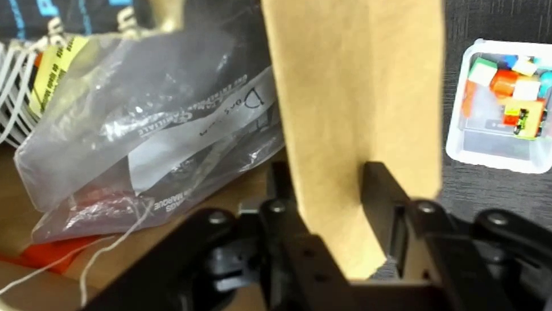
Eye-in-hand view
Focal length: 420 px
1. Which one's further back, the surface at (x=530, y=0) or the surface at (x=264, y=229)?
Looking at the surface at (x=530, y=0) and the surface at (x=264, y=229), the one further back is the surface at (x=530, y=0).
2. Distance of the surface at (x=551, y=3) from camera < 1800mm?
Yes.
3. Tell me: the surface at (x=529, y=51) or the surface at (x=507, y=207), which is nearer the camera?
Depth-wise, of the surface at (x=529, y=51) and the surface at (x=507, y=207), the nearer is the surface at (x=529, y=51).
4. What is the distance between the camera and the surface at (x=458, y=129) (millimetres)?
Looking through the camera, the surface at (x=458, y=129) is about 1257mm away.
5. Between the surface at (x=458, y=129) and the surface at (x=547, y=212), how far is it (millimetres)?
The surface at (x=547, y=212) and the surface at (x=458, y=129) are 406mm apart.
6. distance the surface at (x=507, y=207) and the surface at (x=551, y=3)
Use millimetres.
The actual distance between the surface at (x=507, y=207) and the surface at (x=551, y=3) is close to 636mm.
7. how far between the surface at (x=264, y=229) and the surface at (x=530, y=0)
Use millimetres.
The distance separating the surface at (x=264, y=229) and the surface at (x=530, y=0) is roughly 1242mm.
